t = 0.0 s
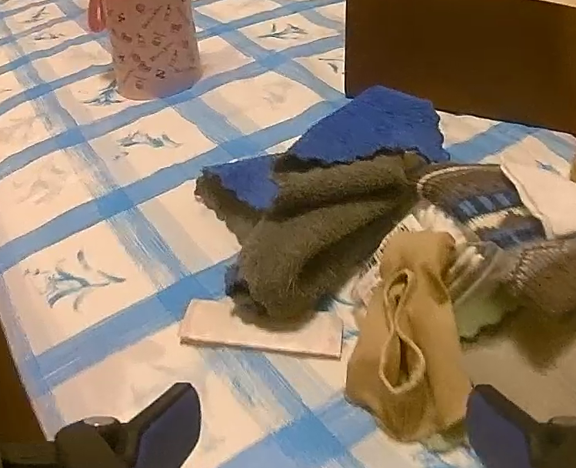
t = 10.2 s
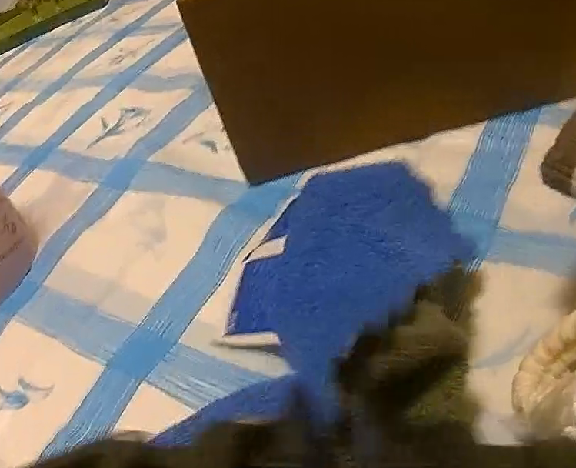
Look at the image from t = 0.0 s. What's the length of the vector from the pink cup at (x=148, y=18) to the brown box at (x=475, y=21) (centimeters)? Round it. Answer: 28 cm
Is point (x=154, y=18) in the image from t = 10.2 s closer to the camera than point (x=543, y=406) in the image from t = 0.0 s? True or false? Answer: false
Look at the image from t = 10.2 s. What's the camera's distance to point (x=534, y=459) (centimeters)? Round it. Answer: 8 cm
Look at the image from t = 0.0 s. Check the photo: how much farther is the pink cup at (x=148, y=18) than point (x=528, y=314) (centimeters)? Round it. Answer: 20 cm
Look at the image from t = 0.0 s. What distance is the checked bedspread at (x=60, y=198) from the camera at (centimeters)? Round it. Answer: 42 cm
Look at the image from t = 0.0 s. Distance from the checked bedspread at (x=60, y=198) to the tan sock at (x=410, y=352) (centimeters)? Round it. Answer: 29 cm
